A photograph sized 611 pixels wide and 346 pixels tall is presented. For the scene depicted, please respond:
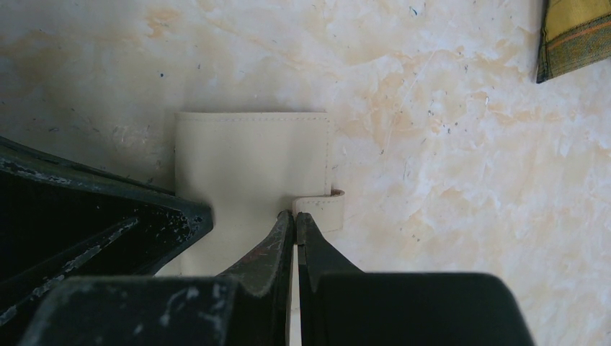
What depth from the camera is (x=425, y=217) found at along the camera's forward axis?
0.212 m

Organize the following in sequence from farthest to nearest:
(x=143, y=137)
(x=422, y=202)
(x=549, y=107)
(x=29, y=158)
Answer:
1. (x=549, y=107)
2. (x=422, y=202)
3. (x=143, y=137)
4. (x=29, y=158)

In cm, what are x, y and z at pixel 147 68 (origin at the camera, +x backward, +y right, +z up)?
(-13.6, -7.0, 4.7)

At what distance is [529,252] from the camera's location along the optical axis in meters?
0.264

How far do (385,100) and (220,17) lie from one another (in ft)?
0.329

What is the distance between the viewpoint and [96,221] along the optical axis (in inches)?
3.86

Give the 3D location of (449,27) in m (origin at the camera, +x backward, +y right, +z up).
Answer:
(-0.195, 0.091, 0.093)

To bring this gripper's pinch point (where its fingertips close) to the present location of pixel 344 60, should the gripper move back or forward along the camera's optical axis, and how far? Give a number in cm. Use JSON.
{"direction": "forward", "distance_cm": 2.2}

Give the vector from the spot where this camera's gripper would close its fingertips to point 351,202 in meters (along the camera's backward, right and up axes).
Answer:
(-0.038, 0.031, 0.004)

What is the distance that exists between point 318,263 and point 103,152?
0.109 metres

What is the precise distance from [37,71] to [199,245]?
0.096 meters

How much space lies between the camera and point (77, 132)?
0.425 ft

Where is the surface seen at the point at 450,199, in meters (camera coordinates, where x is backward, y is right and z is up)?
(-0.218, 0.102, -0.017)

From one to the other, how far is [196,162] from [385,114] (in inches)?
4.43

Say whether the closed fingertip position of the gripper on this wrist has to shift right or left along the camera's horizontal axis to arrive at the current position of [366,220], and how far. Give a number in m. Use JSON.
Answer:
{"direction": "right", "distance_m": 0.041}

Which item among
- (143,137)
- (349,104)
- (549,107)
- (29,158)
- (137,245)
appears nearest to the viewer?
(29,158)

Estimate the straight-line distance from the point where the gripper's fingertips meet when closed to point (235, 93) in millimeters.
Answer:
68

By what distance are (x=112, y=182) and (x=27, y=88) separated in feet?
0.210

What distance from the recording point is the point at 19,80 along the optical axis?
120 mm

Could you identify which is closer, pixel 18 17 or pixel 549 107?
pixel 18 17

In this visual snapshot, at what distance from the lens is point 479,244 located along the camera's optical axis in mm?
237

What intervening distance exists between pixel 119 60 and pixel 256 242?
102mm

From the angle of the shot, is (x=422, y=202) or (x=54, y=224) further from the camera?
(x=422, y=202)

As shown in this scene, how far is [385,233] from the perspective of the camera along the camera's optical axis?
0.200 m

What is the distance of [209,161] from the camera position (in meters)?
0.136

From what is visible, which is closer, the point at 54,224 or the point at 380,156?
the point at 54,224

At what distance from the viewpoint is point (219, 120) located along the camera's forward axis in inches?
5.21
